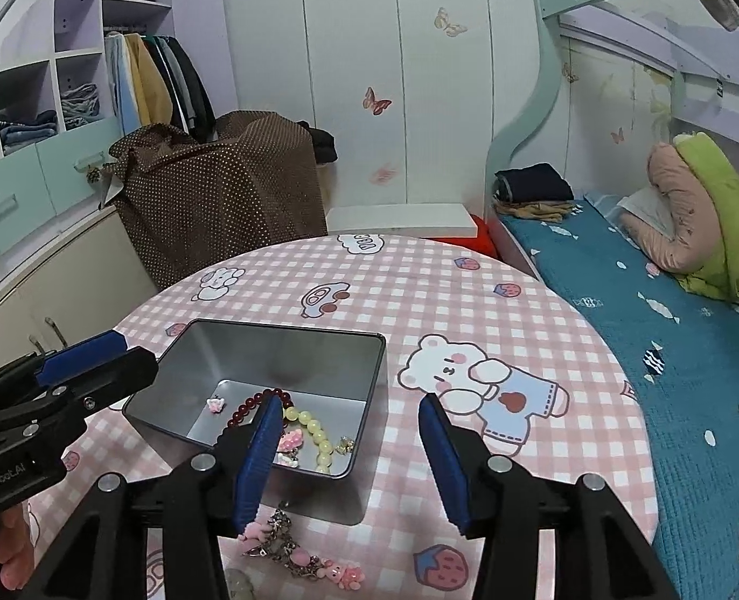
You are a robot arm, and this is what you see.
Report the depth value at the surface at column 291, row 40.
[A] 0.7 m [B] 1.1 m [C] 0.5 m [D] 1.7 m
[B] 1.1 m
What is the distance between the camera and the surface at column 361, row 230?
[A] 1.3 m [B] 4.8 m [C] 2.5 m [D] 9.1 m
[A] 1.3 m
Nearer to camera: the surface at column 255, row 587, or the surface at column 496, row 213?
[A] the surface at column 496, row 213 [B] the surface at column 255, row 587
[B] the surface at column 255, row 587
